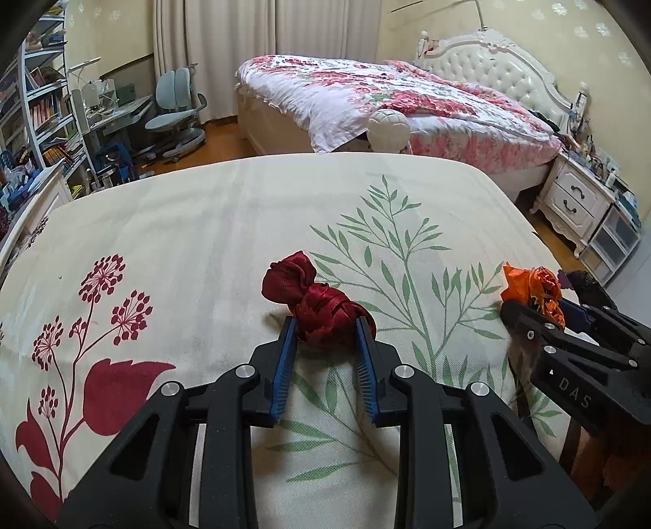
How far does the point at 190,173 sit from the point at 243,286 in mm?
193

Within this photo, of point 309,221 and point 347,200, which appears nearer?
point 309,221

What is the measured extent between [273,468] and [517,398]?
0.140 m

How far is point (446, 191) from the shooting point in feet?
0.794

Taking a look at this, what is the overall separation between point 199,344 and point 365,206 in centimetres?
16.6

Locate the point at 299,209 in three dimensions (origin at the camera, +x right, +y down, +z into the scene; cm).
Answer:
(-2.3, -4.4, 20.5)

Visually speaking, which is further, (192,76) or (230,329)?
(192,76)

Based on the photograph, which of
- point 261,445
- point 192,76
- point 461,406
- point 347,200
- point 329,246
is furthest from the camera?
point 192,76

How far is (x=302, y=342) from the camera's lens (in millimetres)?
122

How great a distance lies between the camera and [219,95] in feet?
6.524

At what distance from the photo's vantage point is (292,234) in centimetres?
18.5

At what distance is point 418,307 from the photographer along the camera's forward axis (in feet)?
0.478

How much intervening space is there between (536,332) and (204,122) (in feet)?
9.566

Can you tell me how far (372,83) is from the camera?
0.643m

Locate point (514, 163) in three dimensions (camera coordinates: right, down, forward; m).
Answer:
(0.845, -0.445, 0.829)

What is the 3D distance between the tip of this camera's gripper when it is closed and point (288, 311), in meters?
0.025

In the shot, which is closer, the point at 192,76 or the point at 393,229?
the point at 393,229

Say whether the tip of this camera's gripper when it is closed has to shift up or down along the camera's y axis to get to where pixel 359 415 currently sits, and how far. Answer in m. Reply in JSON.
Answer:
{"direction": "down", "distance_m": 0.038}

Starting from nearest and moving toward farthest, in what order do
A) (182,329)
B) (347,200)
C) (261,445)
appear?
1. (261,445)
2. (182,329)
3. (347,200)

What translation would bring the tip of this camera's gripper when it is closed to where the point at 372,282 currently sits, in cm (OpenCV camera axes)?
(3.0, -2.2, 2.7)

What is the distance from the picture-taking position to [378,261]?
0.169m

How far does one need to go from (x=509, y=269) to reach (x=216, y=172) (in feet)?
0.956

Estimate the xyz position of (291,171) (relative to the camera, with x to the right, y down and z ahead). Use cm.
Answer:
(-3.7, -9.5, 24.8)

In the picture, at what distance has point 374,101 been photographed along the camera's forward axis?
19.61 inches

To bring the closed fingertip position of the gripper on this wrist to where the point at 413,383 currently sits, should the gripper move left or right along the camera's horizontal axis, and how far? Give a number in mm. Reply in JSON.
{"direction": "right", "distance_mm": 27}

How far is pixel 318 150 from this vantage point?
0.498 m

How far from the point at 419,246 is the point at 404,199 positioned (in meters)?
0.063
